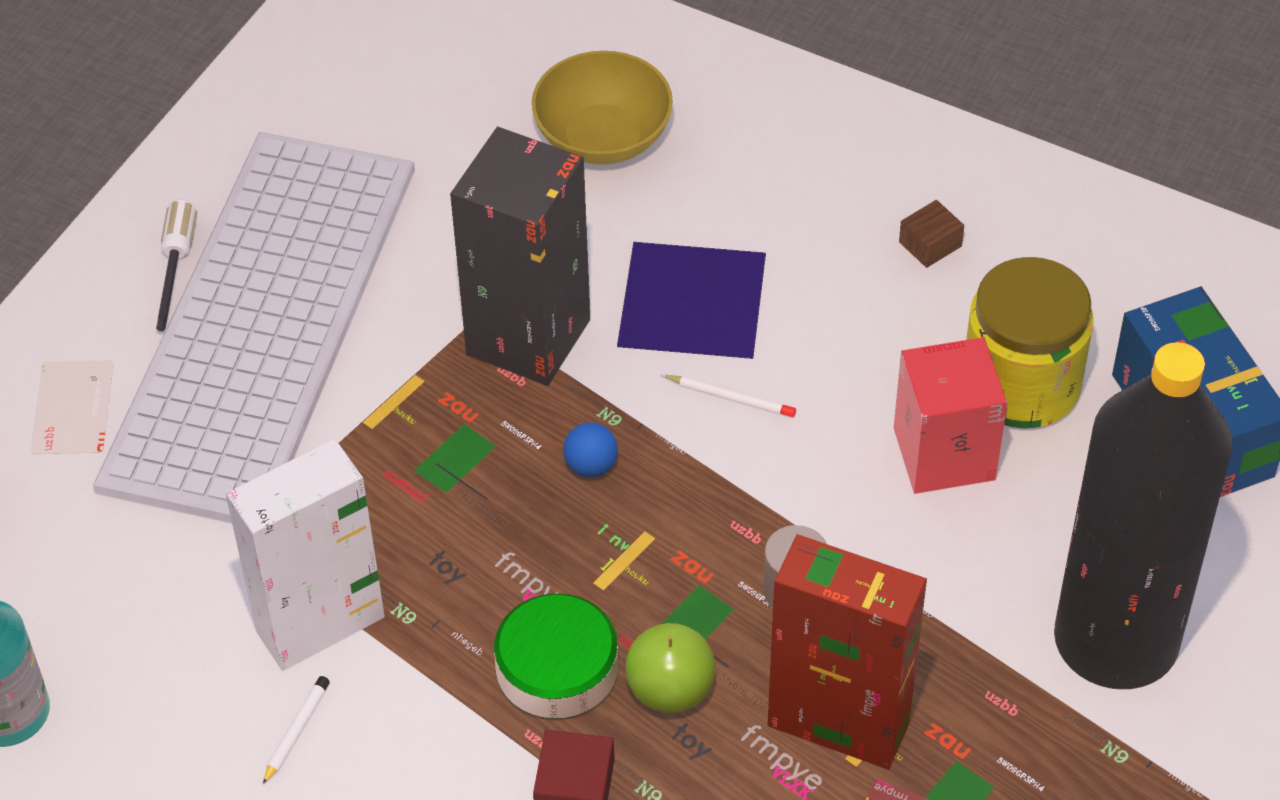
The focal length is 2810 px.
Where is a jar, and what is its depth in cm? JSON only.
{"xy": [1034, 336], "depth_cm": 199.7}
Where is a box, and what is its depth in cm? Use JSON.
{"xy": [307, 553], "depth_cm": 187.2}
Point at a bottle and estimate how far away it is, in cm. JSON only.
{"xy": [1142, 524], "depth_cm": 178.3}
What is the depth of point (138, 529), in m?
2.030
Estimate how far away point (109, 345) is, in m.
2.133
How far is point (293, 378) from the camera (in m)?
2.090
